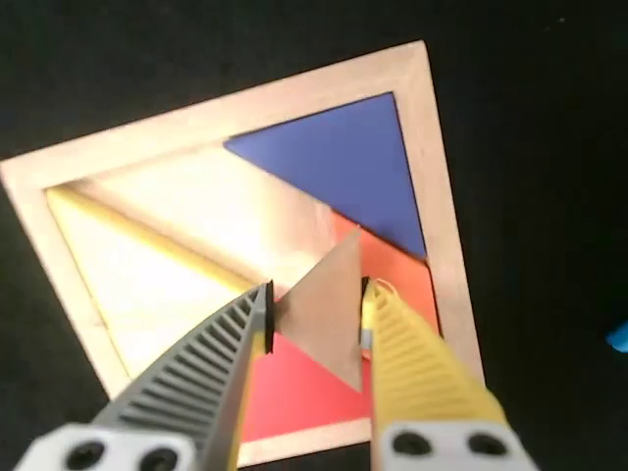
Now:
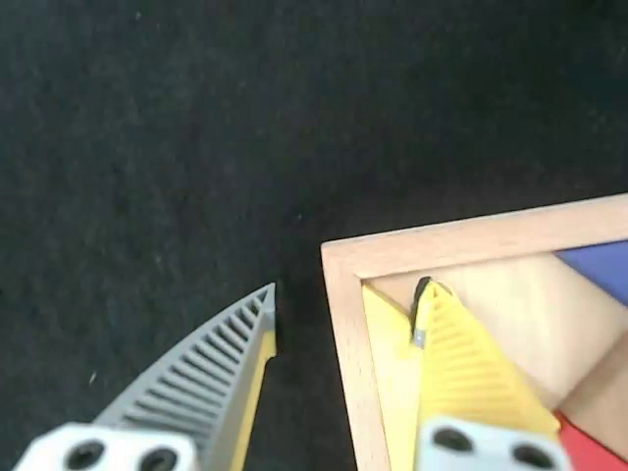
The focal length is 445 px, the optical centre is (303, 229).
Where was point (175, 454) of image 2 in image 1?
on the gripper
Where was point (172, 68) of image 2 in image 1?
out of view
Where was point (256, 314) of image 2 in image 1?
on the gripper
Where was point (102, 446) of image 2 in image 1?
on the gripper
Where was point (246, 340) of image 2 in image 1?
on the gripper
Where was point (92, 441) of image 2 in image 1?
on the gripper
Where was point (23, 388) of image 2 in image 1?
out of view
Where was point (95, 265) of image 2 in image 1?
out of view
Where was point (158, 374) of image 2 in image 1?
on the gripper
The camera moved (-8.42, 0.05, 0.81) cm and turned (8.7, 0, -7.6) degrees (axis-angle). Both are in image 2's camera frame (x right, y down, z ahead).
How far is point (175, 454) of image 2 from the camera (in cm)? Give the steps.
In image 1: it moves with the camera, so can't triangulate
Depth: about 7.1 cm
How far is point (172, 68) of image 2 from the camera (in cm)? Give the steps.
In image 1: out of view, so can't triangulate
Depth: about 12.0 cm
